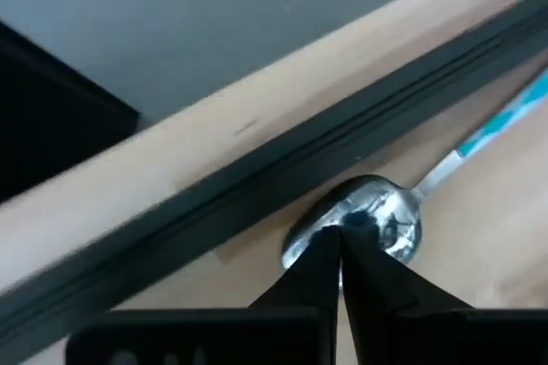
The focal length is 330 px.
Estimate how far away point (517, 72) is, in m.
0.110
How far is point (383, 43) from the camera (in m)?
0.092
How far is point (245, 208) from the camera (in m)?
0.086
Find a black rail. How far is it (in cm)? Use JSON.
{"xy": [284, 152], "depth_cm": 8.6}
